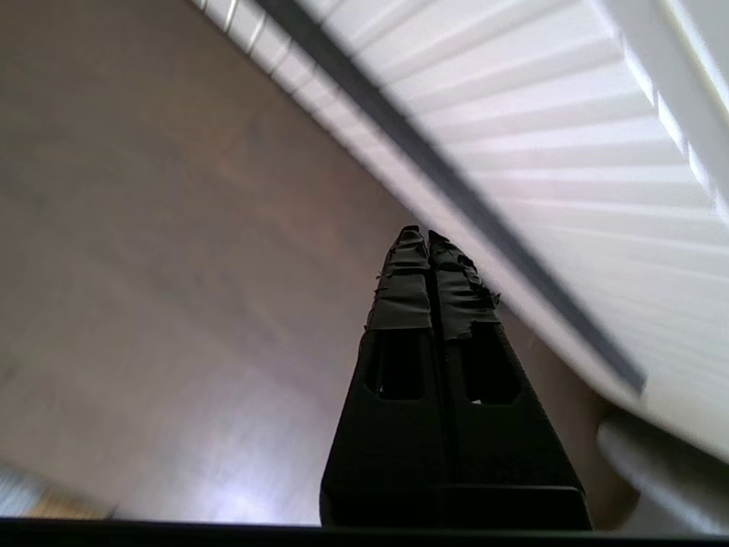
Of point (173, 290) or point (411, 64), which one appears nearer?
point (411, 64)

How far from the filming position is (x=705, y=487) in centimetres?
60.9

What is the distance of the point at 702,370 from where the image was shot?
0.970 ft

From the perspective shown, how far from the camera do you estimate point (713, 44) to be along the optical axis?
13.7 centimetres

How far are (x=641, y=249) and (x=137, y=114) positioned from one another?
0.447m

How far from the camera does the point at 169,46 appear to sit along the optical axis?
1.533 ft

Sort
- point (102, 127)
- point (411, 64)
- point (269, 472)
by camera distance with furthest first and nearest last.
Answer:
point (269, 472) > point (102, 127) > point (411, 64)

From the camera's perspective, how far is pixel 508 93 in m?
0.190

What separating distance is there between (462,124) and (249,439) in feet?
1.493

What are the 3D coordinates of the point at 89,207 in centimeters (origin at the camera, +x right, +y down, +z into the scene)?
(-26.1, -6.3, 47.0)

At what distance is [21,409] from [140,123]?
0.300 metres

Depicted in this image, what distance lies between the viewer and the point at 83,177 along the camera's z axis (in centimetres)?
46.4

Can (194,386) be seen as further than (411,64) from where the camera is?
Yes

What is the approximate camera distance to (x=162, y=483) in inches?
21.01

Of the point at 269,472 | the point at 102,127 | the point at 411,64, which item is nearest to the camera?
the point at 411,64

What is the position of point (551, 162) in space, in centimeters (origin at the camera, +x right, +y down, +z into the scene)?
(8.3, -4.9, 21.2)

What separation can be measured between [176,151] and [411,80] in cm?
33.1

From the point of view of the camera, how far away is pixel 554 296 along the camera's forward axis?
351mm

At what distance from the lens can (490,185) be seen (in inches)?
10.80

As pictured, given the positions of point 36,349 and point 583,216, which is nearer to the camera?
point 583,216

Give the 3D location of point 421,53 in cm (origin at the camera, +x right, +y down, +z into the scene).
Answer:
(2.4, -9.3, 20.6)

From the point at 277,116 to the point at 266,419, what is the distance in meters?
0.338

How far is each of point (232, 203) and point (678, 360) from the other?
419 mm
